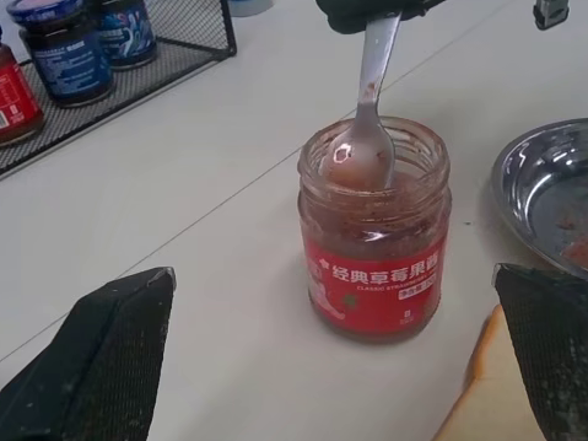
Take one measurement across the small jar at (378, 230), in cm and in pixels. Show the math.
Actual size ≈ 5.3 cm
Edge pixels: (302, 230), (447, 230)
Size in the image = 447 - 302 = 145 px
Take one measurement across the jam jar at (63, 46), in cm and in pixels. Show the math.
Actual size ≈ 5.6 cm
Edge pixels: (33, 61), (96, 30)
Size in the image = √((96 - 33)² + (61 - 30)²) = 70 px
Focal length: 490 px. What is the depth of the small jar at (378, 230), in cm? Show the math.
Distance from the camera = focal length · actual size / size in the image = 490 · 5.3 / 145 = 17.9 cm
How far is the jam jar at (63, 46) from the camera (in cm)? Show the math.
Distance from the camera = focal length · actual size / size in the image = 490 · 5.6 / 70 = 39.2 cm
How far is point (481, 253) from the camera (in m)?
0.24
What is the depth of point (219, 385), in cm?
20.0
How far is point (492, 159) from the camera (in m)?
0.29
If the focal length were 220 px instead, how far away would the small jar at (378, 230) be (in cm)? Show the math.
Distance from the camera = focal length · actual size / size in the image = 220 · 5.3 / 145 = 8.0 cm
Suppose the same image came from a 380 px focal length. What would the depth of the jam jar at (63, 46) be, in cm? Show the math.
Distance from the camera = focal length · actual size / size in the image = 380 · 5.6 / 70 = 30.4 cm
